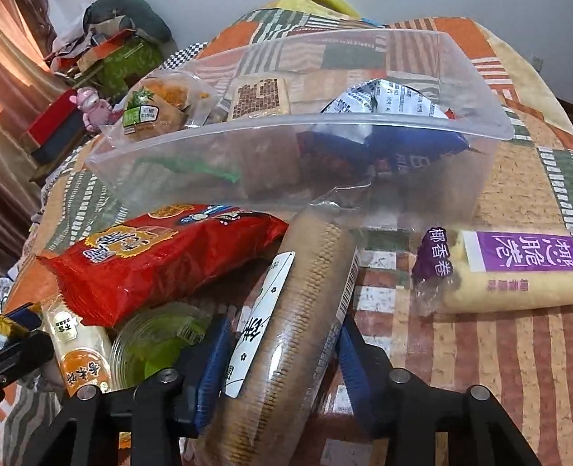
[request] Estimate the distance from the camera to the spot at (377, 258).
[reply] 0.139 m.
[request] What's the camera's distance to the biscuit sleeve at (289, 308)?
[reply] 0.094 m.
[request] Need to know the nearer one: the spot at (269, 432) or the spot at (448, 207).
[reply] The spot at (269, 432).
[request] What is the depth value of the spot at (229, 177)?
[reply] 0.152 m.
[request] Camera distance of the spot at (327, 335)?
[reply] 0.095 m.
